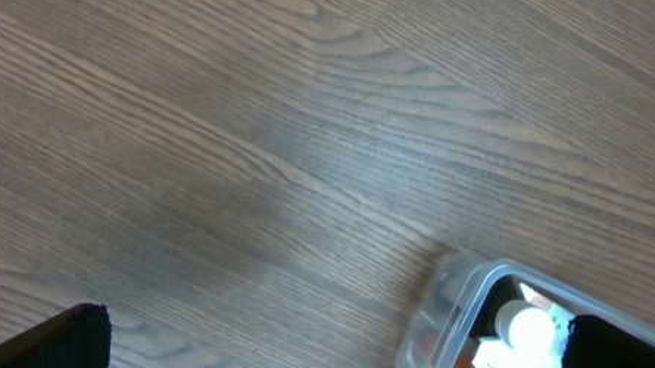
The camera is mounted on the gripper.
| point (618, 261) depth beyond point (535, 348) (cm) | 13 |
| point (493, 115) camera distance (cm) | 40 |
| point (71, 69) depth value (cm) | 36 |
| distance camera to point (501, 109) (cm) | 40 |
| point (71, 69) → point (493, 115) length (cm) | 34 |
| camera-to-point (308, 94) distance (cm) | 38 |
